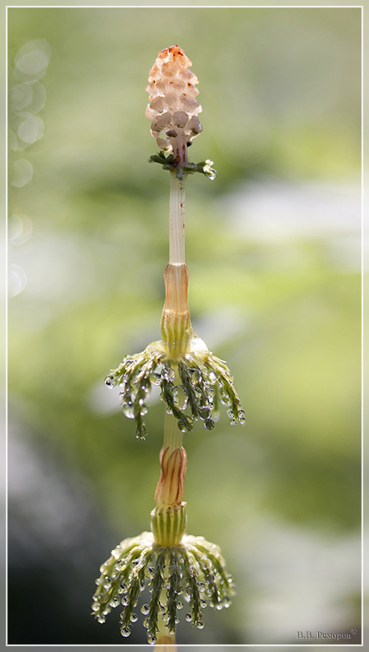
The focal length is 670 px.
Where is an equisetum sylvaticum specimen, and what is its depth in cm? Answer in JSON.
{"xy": [182, 398], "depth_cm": 12.3}
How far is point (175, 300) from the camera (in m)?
0.12
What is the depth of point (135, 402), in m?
0.11
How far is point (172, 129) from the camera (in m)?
0.12
